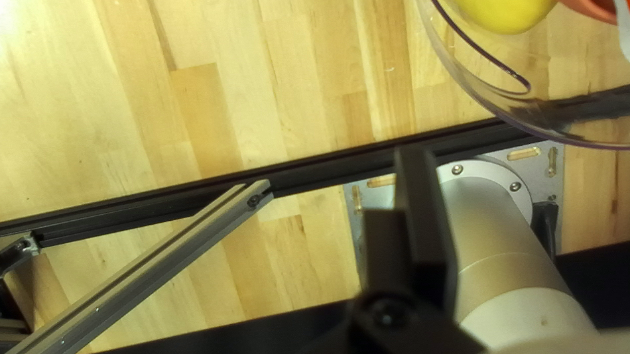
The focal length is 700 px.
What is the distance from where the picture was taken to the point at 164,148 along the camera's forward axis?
1.807ft

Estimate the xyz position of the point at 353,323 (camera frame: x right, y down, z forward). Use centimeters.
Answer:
(0.6, 2.1, 10.2)

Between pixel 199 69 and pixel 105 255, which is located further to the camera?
pixel 105 255

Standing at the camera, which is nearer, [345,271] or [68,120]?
[68,120]

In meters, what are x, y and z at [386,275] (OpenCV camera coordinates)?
(0.012, 0.016, 0.114)

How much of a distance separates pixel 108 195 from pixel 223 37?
16.3cm

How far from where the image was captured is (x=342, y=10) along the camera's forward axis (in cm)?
51.0

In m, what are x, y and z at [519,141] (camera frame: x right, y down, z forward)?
(0.168, -0.029, 0.574)

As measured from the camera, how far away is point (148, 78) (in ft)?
1.71

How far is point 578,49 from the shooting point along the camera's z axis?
0.54 metres

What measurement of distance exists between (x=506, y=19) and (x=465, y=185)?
0.663ft

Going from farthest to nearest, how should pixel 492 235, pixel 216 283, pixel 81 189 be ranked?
pixel 216 283 > pixel 81 189 > pixel 492 235

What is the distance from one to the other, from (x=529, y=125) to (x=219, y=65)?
27.0 centimetres

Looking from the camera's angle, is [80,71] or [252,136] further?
[252,136]

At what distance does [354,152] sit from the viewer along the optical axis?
57.0 centimetres

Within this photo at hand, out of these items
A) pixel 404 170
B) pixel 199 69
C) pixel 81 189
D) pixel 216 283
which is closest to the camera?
pixel 404 170

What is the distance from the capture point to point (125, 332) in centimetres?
63.9

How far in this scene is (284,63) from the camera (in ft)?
1.73

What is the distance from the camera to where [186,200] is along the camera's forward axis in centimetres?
56.3

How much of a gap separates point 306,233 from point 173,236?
0.14 metres

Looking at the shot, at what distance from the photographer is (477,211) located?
506 mm

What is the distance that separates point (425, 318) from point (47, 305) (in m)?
0.58

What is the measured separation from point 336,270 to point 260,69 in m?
0.20
